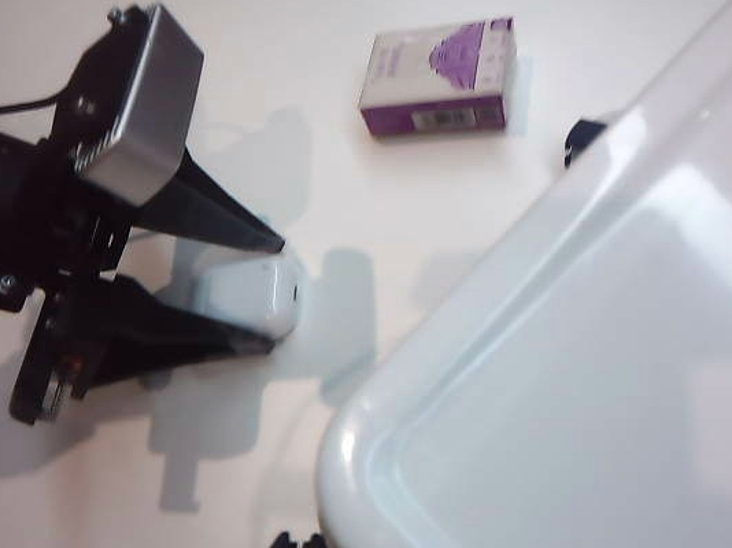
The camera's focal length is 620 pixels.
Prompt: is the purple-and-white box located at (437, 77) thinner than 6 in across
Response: yes

